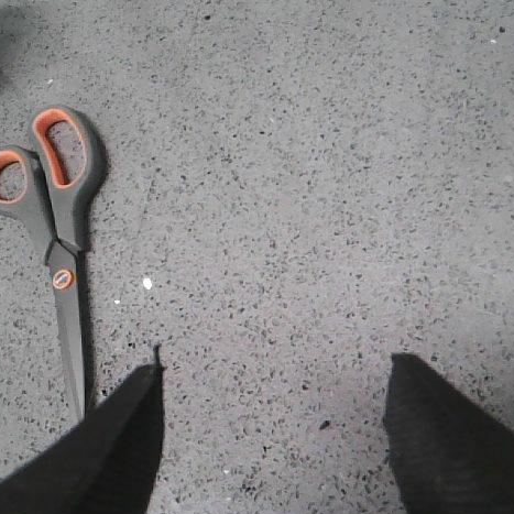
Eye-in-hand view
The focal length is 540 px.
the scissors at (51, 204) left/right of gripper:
Left
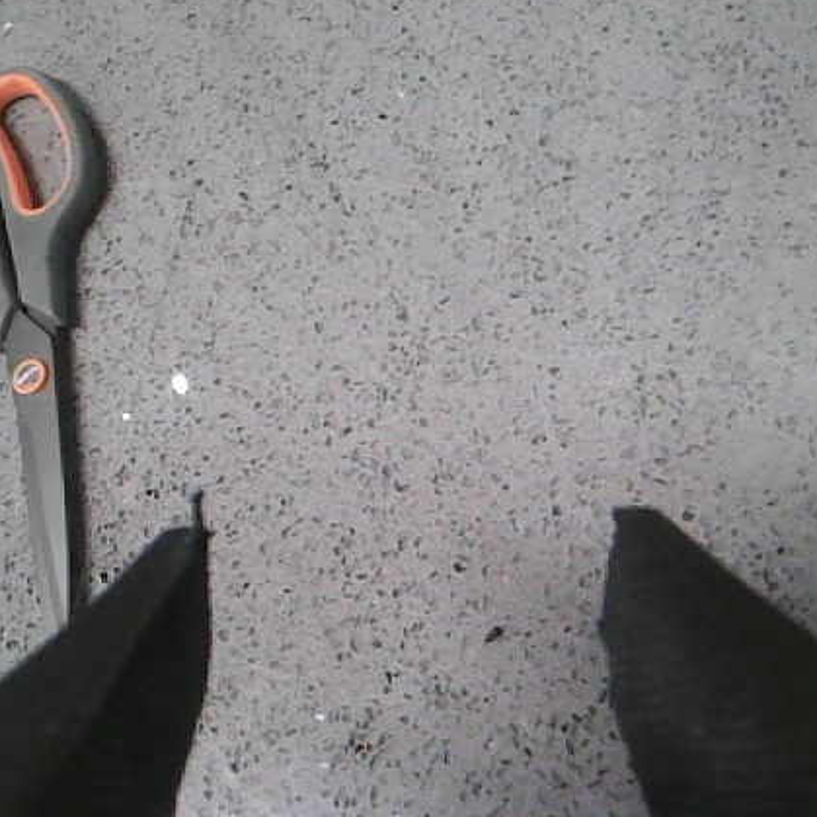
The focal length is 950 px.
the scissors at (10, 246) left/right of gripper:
Left
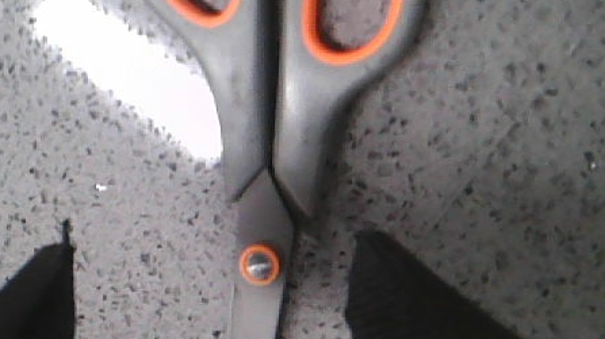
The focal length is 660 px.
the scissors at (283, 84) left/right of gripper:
Right
